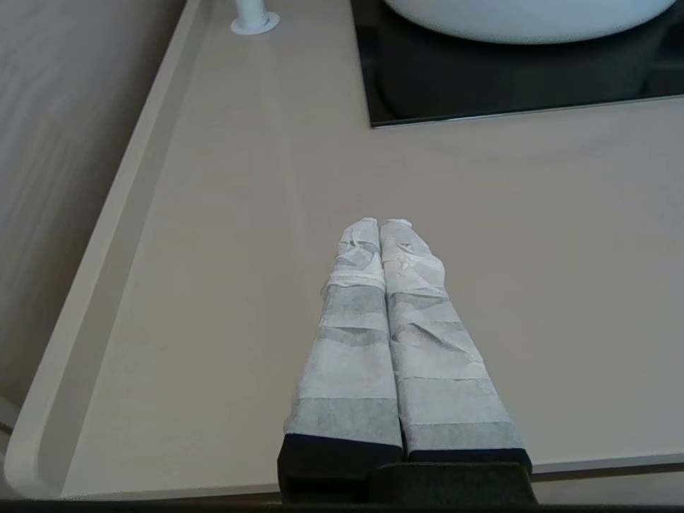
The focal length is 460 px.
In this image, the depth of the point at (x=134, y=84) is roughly 462 millimetres.
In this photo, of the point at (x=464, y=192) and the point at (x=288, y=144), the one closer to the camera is the point at (x=464, y=192).
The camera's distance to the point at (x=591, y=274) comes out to 277 millimetres.
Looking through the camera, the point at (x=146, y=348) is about 274 millimetres away.
